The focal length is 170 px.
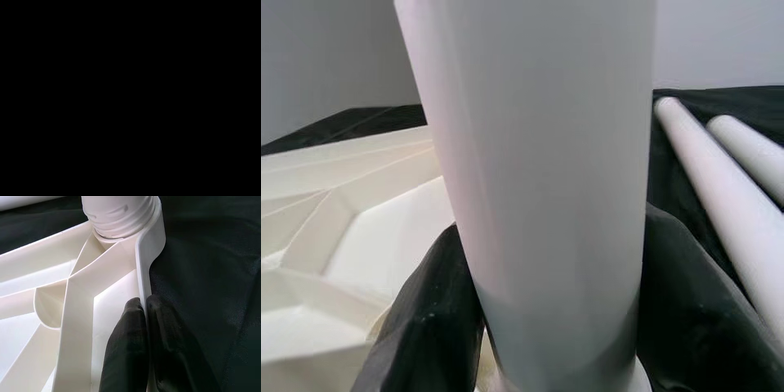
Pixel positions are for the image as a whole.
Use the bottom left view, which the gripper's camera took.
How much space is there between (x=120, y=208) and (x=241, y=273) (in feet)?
0.324

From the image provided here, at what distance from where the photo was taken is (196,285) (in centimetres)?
12.8

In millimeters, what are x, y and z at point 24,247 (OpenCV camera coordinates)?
(-122, -53, 188)

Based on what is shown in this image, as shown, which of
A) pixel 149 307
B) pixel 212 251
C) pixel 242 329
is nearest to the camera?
pixel 149 307

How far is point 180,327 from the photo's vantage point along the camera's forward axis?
62 mm

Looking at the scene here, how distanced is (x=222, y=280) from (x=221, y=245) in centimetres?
3.4

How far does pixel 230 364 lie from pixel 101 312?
101 millimetres

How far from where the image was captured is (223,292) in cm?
12.0

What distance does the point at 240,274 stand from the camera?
0.122 metres

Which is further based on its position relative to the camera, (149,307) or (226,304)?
(226,304)

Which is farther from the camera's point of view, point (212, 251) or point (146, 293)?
point (212, 251)

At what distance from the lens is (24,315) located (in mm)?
187

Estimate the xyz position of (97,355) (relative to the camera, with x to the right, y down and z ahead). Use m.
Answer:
(-0.027, 0.048, 0.129)

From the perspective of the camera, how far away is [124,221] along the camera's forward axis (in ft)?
0.386

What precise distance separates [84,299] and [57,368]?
0.195ft

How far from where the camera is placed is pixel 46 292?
0.145 metres

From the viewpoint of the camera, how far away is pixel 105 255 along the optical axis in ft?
0.417

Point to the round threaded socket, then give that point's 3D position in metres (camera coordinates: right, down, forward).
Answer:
(122, 216), at (-0.007, -0.053, 0.114)
